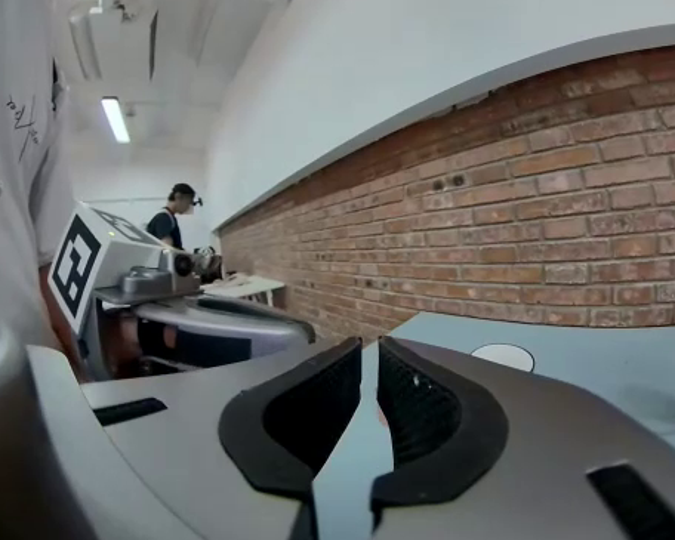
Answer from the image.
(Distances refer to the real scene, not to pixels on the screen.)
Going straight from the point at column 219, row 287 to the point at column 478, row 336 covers 1.8 metres.
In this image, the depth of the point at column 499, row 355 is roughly 0.2 metres.
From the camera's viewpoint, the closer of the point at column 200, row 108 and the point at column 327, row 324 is the point at column 327, row 324.
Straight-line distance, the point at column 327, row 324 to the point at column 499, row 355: 1.2 metres.
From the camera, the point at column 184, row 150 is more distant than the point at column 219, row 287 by 1.4 metres.
